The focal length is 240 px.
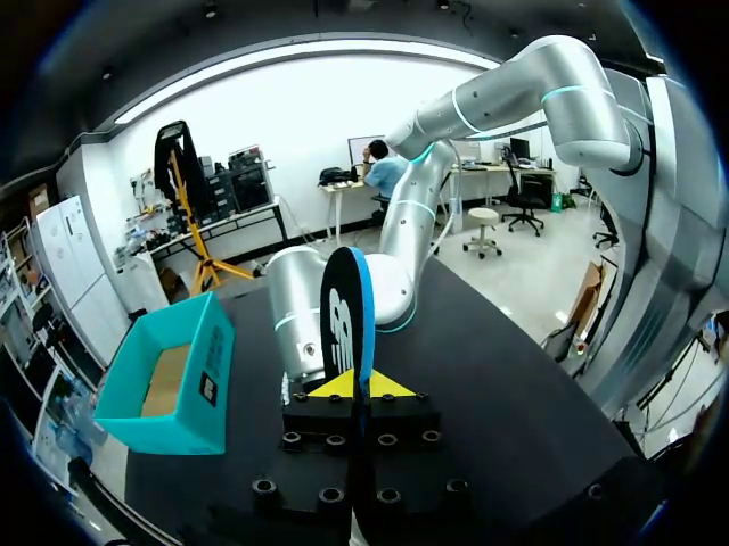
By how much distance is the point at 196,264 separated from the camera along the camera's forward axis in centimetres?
252.6

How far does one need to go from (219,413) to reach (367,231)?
2959mm

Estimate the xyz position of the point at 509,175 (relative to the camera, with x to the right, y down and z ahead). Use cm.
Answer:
(266.0, -187.3, 348.5)

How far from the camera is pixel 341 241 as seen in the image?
300.9 centimetres

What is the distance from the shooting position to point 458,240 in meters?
2.616

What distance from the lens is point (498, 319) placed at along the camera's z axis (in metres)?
0.505

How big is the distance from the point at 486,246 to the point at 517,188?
3.720ft

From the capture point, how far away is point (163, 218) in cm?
215.6

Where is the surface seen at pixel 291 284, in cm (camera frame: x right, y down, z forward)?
(-9.8, 0.8, 32.0)

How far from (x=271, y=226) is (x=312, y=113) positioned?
1.497 meters

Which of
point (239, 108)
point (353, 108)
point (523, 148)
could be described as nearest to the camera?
point (239, 108)

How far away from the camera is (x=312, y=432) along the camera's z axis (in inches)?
2.79

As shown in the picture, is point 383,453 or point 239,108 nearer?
point 383,453

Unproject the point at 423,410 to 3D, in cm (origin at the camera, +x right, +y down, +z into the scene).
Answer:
(2.1, 4.7, 7.5)

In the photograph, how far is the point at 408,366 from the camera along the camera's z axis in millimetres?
443

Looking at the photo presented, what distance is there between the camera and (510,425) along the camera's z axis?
286 millimetres

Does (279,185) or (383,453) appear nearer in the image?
(383,453)

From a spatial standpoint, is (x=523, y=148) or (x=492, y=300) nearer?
(x=492, y=300)

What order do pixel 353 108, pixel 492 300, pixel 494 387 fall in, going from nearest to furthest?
pixel 494 387
pixel 492 300
pixel 353 108

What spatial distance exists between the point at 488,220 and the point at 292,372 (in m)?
2.310

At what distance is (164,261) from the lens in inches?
92.45

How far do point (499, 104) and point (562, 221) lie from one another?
403.7cm

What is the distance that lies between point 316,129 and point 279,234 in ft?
4.593
